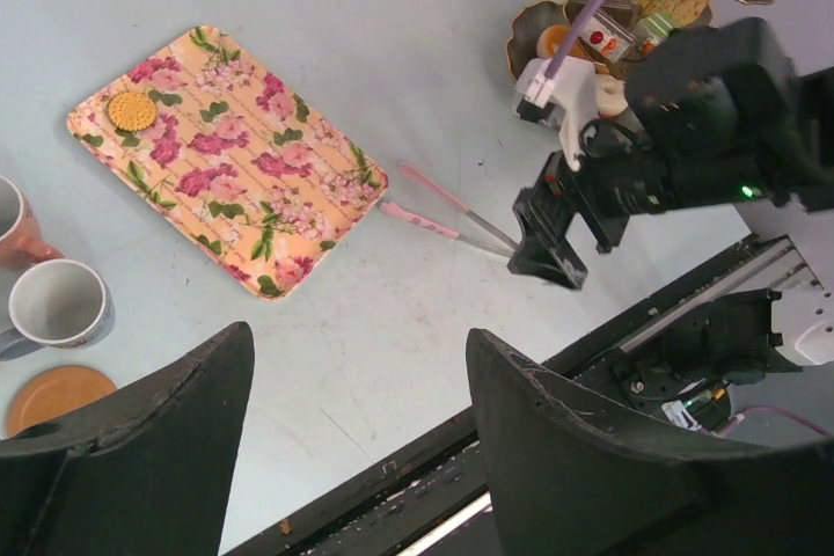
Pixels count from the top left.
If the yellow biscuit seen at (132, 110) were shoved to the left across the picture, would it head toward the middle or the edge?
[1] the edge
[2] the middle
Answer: 1
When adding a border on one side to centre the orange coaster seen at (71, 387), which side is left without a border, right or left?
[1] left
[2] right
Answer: 2
